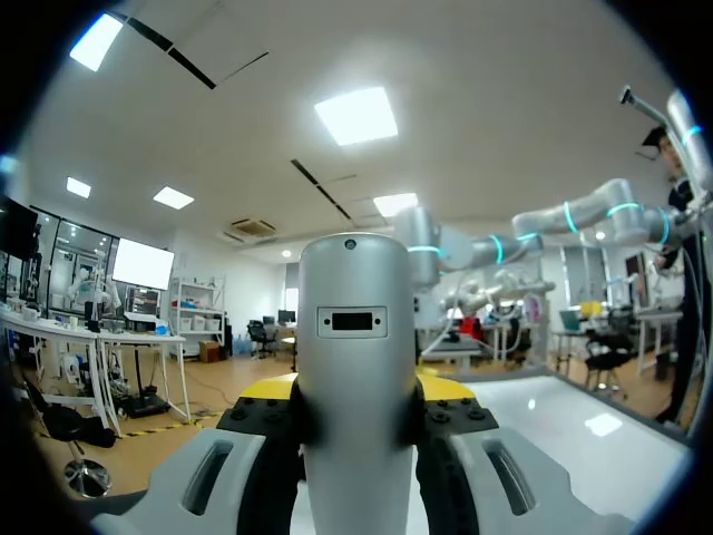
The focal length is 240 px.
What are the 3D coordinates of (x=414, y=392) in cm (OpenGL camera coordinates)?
(2.2, -4.8, -8.7)

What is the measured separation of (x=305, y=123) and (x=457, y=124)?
1424 millimetres

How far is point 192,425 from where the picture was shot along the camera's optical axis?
49.69 inches

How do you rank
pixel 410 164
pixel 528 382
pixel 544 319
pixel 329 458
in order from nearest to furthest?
1. pixel 329 458
2. pixel 528 382
3. pixel 544 319
4. pixel 410 164

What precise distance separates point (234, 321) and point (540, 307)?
552.0 centimetres

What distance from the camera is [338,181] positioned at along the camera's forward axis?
9.229 ft

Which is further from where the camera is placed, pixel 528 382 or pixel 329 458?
pixel 528 382

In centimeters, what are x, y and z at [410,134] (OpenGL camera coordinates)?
(47.3, 138.8, -198.4)

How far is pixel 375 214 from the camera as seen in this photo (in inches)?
148.38

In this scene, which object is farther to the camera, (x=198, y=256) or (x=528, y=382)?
(x=198, y=256)

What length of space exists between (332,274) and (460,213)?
13.087 ft

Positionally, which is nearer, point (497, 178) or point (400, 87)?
point (400, 87)

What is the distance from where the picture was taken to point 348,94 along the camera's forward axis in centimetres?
141.3

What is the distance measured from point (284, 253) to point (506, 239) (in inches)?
205.91

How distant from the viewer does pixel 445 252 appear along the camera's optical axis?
0.54 metres

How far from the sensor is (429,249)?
50.2 cm

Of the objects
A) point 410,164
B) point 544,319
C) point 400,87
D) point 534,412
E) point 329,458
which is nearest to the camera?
point 329,458

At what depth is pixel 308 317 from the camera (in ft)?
0.28

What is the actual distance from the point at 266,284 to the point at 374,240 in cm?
620.5

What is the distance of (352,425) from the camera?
0.07 m

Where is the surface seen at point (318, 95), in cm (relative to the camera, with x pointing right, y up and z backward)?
(-36.4, 149.2, -150.7)

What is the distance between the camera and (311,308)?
0.09 m

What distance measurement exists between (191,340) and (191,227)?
2.22m
